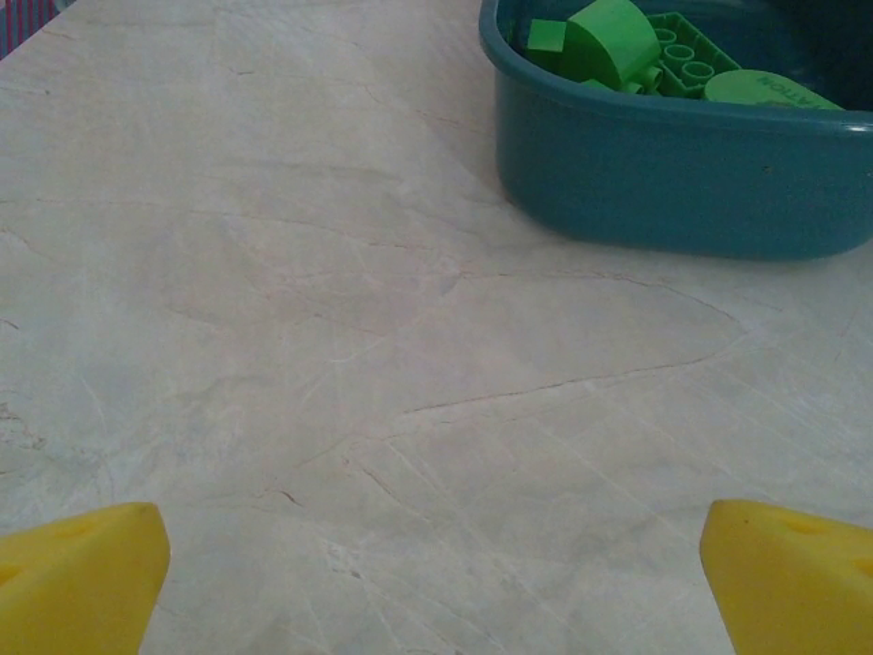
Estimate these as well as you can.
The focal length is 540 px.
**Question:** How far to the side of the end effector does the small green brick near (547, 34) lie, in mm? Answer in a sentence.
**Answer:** Centering the tool tip on the small green brick near (547, 34) calls for a sideways translation of 58 millimeters right.

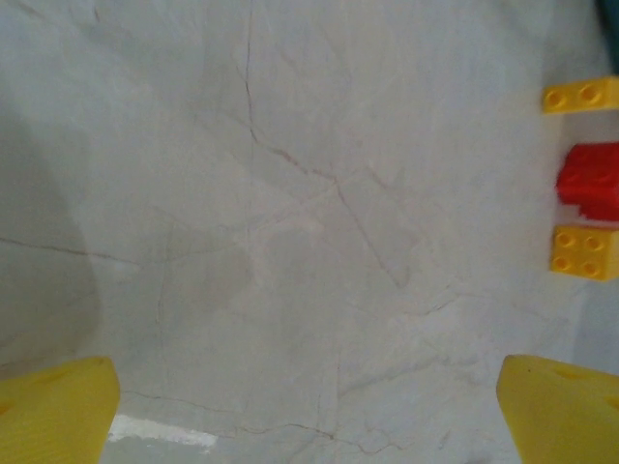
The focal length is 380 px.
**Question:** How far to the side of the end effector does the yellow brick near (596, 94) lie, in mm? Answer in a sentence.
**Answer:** Centering the tool tip on the yellow brick near (596, 94) calls for a sideways translation of 152 millimeters right.

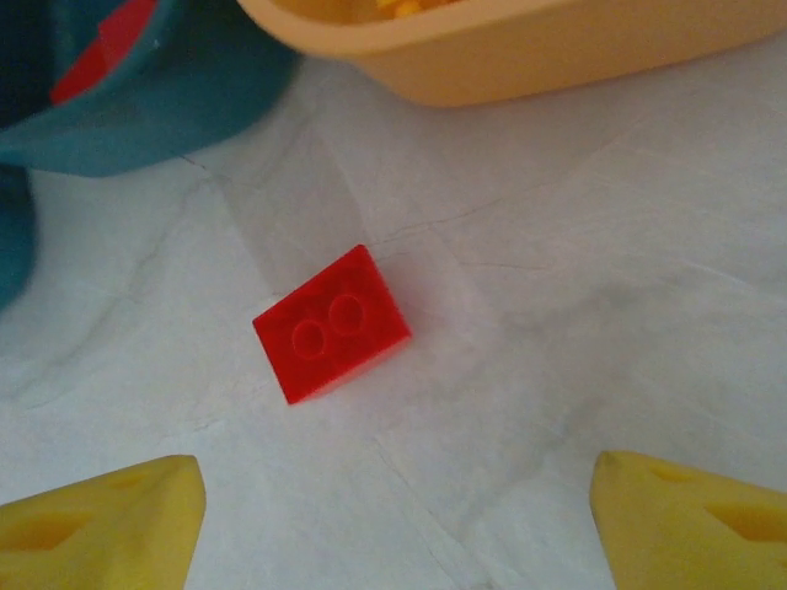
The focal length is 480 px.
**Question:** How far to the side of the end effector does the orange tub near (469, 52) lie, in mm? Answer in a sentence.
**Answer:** Centering the tool tip on the orange tub near (469, 52) calls for a sideways translation of 16 millimeters right.

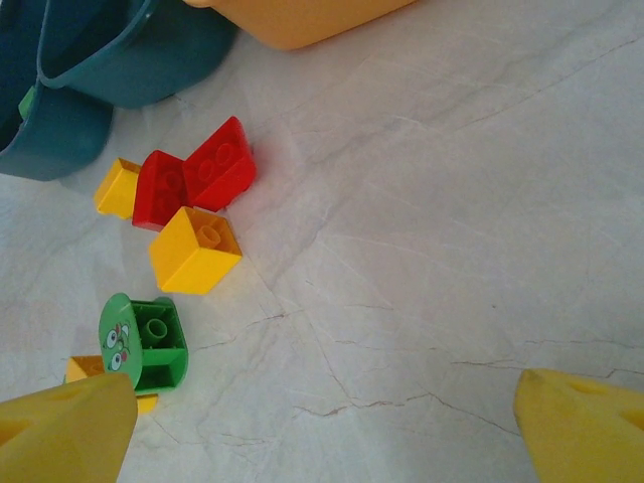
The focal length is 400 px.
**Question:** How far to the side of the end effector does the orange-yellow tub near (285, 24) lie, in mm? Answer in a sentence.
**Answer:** Centering the tool tip on the orange-yellow tub near (285, 24) calls for a sideways translation of 19 millimeters left.

